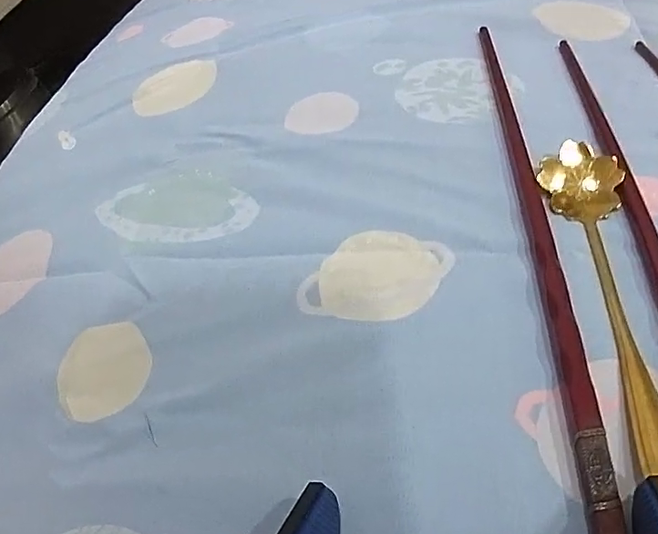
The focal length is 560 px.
Could you tell me how far apart the surface at column 486, row 217 and the surface at column 354, row 41 really are? (in inches) 5.3
Which one is more distant from the lens: the surface at column 354, row 41 or the surface at column 143, row 412? surface at column 354, row 41
From where this photo was taken, how far away is the surface at column 591, row 6? (in inches) 9.9
Of the surface at column 537, row 253 and the surface at column 482, row 404, which has the smaller depth? surface at column 482, row 404
I want to know how far the surface at column 591, row 6 is from the surface at column 537, row 253. (in inches) 7.2
